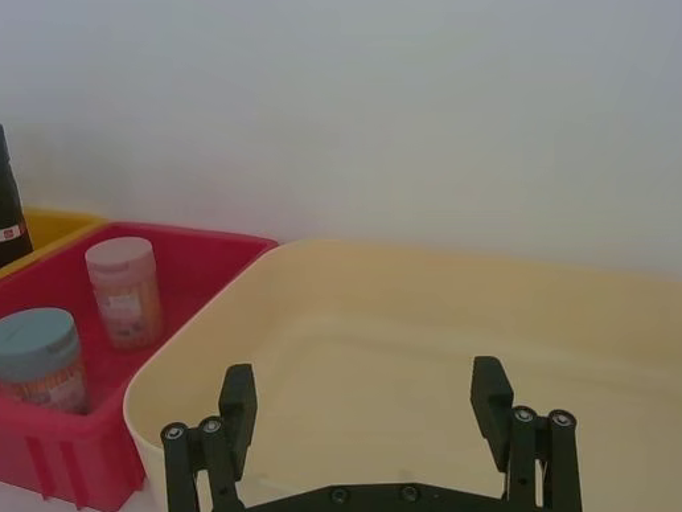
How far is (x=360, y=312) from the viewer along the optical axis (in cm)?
44.4

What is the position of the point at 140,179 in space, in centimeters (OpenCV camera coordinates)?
(-18.7, -7.1, 48.4)

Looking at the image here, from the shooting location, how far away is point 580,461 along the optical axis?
0.314m

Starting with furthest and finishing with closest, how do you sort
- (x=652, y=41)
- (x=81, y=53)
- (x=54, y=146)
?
(x=54, y=146), (x=81, y=53), (x=652, y=41)

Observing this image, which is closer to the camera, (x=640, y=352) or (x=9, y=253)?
(x=640, y=352)

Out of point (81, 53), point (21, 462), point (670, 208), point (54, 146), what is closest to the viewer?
point (21, 462)

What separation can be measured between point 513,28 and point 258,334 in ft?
0.934

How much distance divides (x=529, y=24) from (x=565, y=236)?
0.155 metres

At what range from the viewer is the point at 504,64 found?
0.361 m

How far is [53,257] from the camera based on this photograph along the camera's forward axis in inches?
16.67

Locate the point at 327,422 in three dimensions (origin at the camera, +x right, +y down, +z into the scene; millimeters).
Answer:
(-9, 113, 351)

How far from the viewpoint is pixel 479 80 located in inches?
14.56

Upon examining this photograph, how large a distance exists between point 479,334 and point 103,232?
0.346m

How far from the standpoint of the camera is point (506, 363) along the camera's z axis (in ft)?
1.305

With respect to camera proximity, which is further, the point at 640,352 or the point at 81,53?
the point at 81,53

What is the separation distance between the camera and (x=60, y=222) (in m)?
0.506

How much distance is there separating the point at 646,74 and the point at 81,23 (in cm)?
44.0

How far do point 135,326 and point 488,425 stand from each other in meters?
0.326

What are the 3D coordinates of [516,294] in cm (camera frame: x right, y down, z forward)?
(13.5, 3.0, 40.0)

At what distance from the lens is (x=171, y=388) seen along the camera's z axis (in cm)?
29.6

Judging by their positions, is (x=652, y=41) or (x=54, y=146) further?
(x=54, y=146)

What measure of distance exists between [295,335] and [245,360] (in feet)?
0.196

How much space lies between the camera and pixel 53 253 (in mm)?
428
